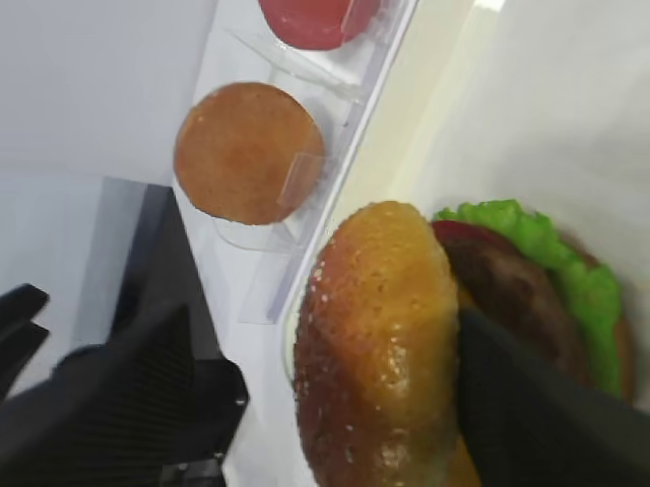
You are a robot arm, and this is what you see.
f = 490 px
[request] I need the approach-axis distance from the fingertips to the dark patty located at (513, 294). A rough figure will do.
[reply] 3 centimeters
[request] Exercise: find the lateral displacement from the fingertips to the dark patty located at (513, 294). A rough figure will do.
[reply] Right 6 centimeters
